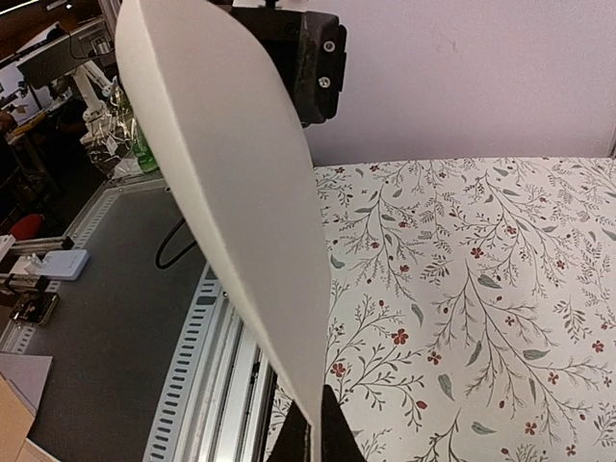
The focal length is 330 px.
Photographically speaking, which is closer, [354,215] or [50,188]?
[354,215]

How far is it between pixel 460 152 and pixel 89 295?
0.75m

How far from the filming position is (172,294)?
44.4cm

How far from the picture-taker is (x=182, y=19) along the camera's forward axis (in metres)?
0.06

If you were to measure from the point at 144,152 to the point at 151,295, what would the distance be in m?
0.40

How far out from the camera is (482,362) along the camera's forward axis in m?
0.30

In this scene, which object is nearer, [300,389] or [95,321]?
[300,389]

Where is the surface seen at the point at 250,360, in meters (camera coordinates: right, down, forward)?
(-0.067, 0.151, 0.352)

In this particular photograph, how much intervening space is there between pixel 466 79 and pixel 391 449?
0.58m

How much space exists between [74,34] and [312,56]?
80.2 cm

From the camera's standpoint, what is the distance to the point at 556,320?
0.30m

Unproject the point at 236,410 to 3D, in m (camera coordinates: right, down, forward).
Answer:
(-0.078, 0.194, 0.308)

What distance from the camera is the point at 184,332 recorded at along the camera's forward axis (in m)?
0.39

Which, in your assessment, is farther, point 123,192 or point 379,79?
point 123,192

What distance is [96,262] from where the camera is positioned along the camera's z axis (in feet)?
1.75

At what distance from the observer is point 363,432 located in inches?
10.74

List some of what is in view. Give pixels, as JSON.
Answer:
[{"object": "letter", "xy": [241, 192]}]

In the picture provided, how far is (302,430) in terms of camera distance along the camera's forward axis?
0.220ft
